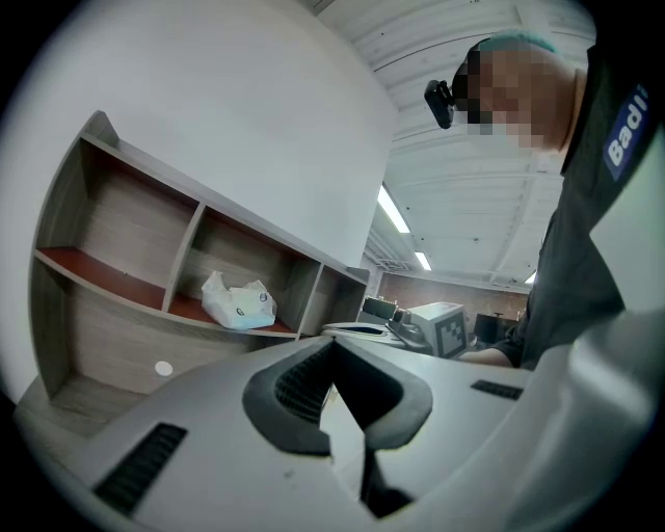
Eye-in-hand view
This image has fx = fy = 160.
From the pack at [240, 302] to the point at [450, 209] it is 300.7 cm.
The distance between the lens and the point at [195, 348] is 31.8 cm.
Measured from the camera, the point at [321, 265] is 43.0 cm away.
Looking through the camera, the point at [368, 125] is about 76.5 cm away.
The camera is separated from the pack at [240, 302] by 29.1 cm.
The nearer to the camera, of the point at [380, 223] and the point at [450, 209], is the point at [450, 209].
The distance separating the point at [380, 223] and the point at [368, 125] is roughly 276.2 cm.
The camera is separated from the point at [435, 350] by 14.8 cm.
